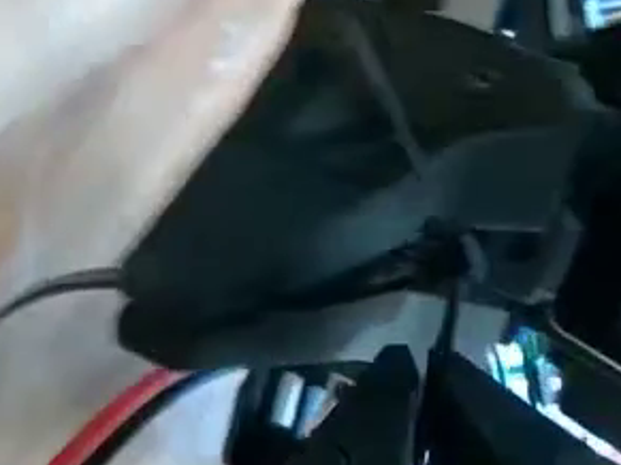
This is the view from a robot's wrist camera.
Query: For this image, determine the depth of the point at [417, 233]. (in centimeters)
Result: 11.7 cm
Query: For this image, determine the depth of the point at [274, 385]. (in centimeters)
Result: 19.0 cm
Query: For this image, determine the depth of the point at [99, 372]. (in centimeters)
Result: 16.9 cm
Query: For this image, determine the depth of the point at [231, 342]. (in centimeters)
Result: 9.5 cm
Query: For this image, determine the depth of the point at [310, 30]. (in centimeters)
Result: 13.6 cm
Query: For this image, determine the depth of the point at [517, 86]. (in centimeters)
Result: 12.6 cm
